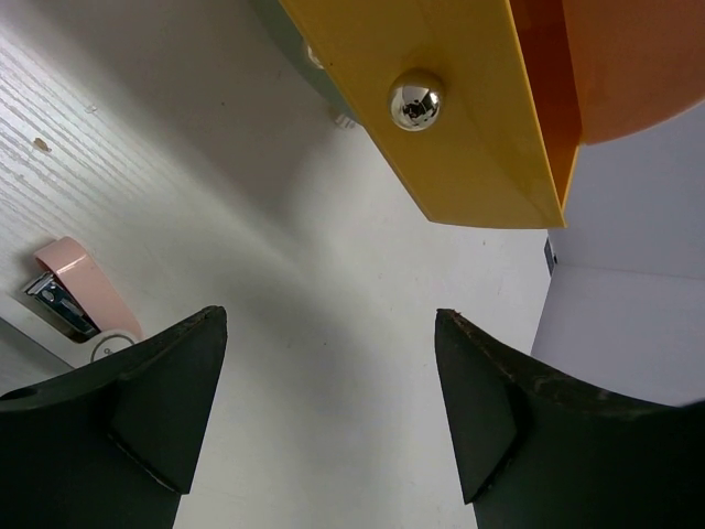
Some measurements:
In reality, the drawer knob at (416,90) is 20 mm wide.
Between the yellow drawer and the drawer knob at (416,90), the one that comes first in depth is the drawer knob.
